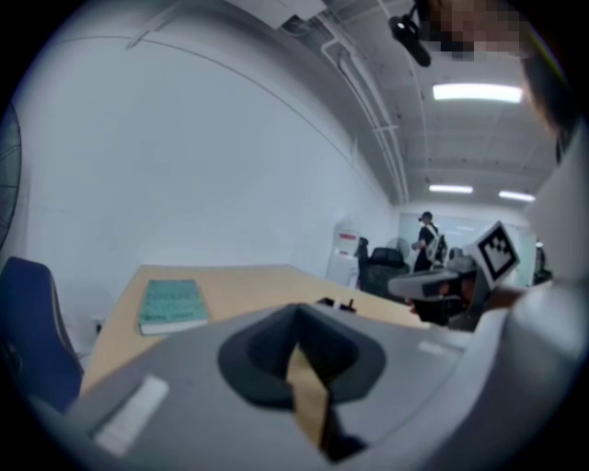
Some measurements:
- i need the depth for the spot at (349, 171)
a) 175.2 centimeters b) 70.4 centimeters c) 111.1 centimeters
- a) 175.2 centimeters
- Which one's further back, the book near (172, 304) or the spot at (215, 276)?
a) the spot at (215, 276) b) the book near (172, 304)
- a) the spot at (215, 276)
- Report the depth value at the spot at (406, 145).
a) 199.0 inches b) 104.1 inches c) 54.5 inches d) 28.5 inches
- b) 104.1 inches
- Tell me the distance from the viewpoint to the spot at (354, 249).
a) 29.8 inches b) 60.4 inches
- b) 60.4 inches
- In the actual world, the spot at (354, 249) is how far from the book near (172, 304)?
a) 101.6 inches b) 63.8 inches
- b) 63.8 inches
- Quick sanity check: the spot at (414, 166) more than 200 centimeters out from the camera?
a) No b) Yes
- b) Yes
